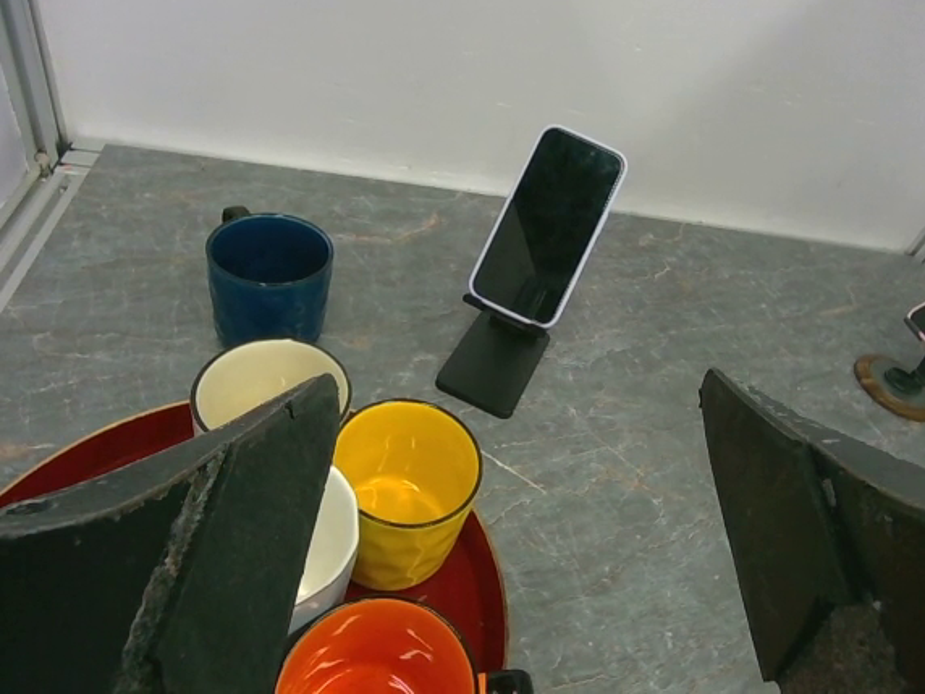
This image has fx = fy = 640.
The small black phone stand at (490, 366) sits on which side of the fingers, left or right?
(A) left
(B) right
A
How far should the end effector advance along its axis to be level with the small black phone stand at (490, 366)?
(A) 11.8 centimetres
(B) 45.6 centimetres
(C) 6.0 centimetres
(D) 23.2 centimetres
D
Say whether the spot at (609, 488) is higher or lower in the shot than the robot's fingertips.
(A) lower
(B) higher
A
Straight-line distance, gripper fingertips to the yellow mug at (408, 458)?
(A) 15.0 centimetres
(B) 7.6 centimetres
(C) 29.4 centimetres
C
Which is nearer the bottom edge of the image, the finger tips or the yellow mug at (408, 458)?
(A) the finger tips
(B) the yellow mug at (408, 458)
B
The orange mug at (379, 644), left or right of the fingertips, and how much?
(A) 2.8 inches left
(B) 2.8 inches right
A
